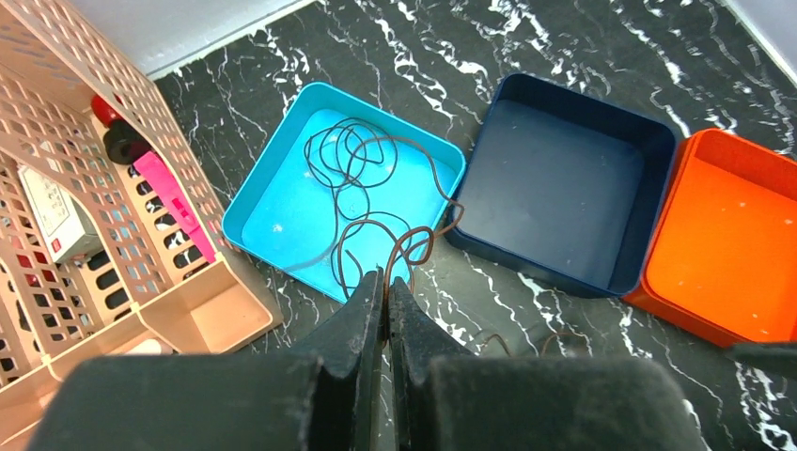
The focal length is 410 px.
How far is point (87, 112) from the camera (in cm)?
44.7
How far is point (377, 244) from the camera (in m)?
0.432
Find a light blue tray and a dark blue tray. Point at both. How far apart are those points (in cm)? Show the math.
Light blue tray: at (277, 225), depth ~ 43.7 cm
Dark blue tray: at (563, 190), depth ~ 44.3 cm
Gap in the image plane ~ 31.3 cm
Depth gap = 44.3 - 43.7 = 0.6 cm
Total distance = sqrt(gap in the image plane**2 + depth gap**2) = sqrt(31.3**2 + 0.6**2) = 31.3 cm
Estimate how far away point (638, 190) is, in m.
0.436
